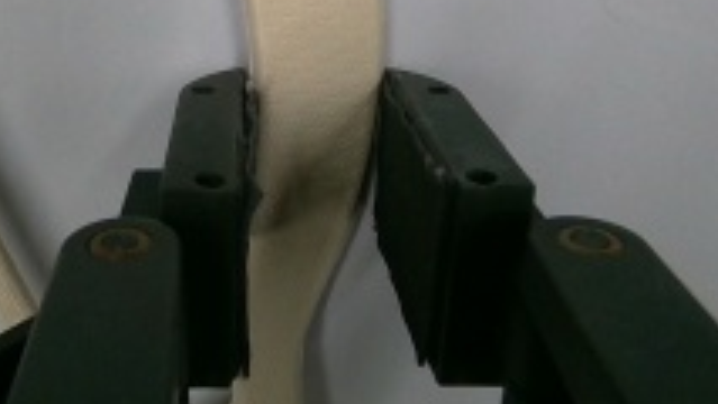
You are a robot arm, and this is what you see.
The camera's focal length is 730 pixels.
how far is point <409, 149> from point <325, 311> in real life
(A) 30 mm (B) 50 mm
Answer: (A)
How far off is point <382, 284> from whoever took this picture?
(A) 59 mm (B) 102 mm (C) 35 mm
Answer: (B)
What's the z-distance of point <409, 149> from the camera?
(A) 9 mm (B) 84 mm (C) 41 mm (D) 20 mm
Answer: (B)
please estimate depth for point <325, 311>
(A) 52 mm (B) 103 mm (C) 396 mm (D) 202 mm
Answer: (B)
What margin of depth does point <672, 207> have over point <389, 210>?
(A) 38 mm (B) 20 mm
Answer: (B)
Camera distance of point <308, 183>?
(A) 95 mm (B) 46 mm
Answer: (A)
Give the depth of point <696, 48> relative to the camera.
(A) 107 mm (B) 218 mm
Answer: (A)
